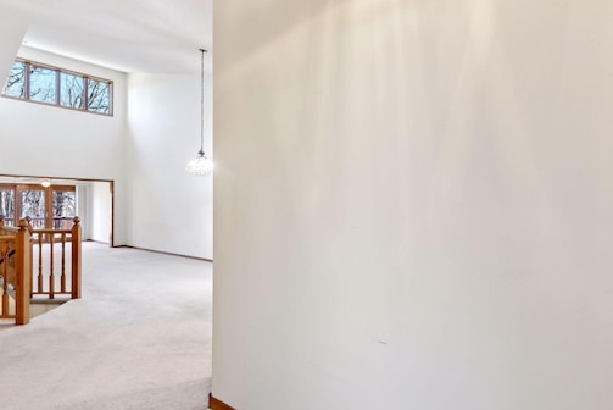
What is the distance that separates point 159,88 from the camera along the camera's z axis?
8.78 meters

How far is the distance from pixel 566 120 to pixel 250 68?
1417mm

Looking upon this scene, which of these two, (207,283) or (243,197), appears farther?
(207,283)

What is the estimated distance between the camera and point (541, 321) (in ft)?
3.61

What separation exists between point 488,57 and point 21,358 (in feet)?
11.8

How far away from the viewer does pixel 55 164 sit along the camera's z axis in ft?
26.7

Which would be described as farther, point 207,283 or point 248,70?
point 207,283

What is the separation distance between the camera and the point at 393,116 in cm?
139

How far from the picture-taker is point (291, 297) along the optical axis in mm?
1725

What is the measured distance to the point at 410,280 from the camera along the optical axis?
135cm

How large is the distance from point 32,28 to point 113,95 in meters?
3.54

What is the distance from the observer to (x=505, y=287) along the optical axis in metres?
1.16

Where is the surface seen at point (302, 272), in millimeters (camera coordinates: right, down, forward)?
(-21, 314, 1683)

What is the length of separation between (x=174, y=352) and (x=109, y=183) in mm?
8922

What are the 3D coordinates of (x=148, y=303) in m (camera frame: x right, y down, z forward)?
(-1.99, 1.23, 4.41)

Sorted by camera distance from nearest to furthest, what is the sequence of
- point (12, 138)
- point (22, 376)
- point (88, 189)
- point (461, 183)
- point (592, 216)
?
point (592, 216) < point (461, 183) < point (22, 376) < point (12, 138) < point (88, 189)

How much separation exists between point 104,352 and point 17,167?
683 centimetres

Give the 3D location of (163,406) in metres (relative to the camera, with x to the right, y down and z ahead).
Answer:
(-0.85, 1.20, 2.10)

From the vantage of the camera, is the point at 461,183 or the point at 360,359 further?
the point at 360,359

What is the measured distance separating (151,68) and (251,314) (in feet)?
24.9

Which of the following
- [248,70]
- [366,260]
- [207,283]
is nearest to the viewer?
[366,260]

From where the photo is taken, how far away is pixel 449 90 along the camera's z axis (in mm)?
1268

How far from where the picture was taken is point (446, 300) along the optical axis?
49.9 inches
